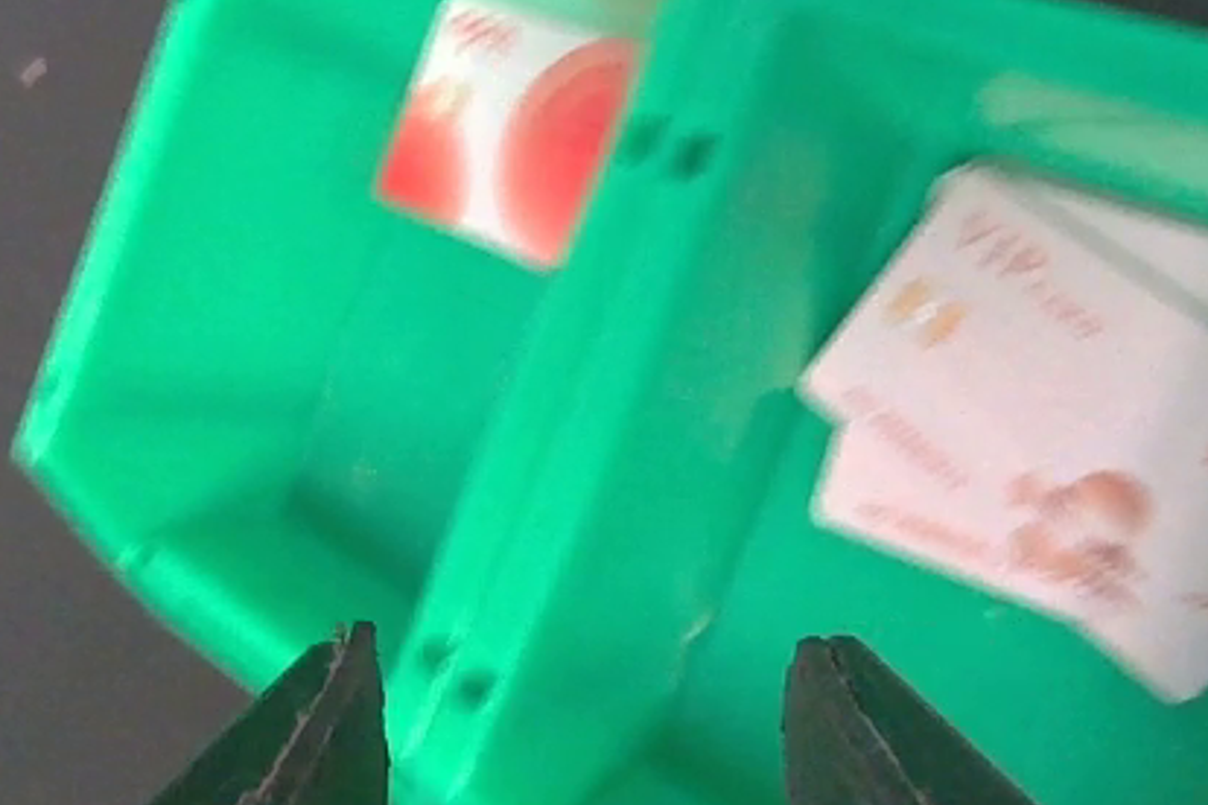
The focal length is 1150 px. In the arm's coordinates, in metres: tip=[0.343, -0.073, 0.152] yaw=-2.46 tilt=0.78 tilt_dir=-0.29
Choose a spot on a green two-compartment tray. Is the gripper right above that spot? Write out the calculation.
Green two-compartment tray: at (313, 412)
Going straight down, the gripper lands at: (940, 579)
Offset right in the picture ~ -0.157 m
Offset up in the picture ~ 0.037 m
Picture right, in the arm's axes = (cos(yaw), sin(yaw)) = (cos(-2.46), sin(-2.46)) = (-0.777, -0.630)
Picture up, in the arm's axes = (-sin(yaw), cos(yaw)) = (0.630, -0.777)
Move = offset right * picture right + offset up * picture up = -0.157 * (-0.777, -0.630) + 0.037 * (0.630, -0.777) = (0.145, 0.070) m
Goal = tip + move = (0.343, -0.073) + (0.145, 0.070) = (0.488, -0.003) m
Length of the move = sqrt(0.145**2 + 0.070**2) = 0.161 m
Lined up (within 0.02 m)? 0.161 >= 0.02, so no
